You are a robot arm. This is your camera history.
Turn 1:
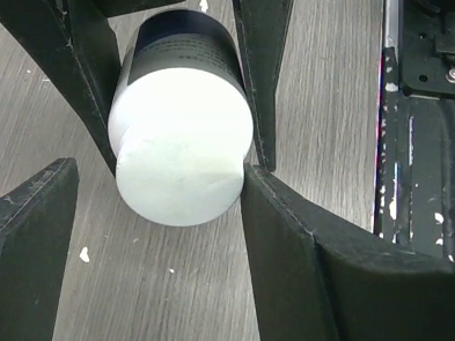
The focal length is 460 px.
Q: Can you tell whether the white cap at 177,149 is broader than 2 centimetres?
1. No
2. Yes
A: 2.
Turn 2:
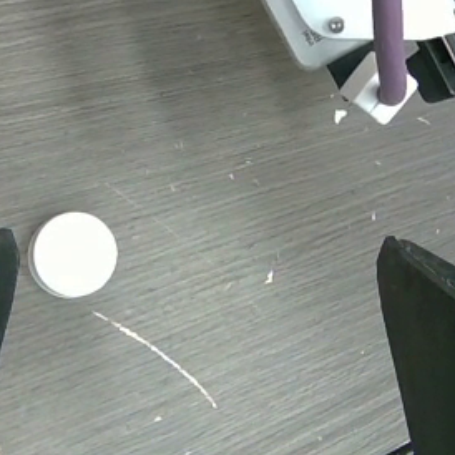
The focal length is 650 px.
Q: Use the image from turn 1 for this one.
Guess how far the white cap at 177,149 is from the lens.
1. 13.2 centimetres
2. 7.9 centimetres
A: 1.
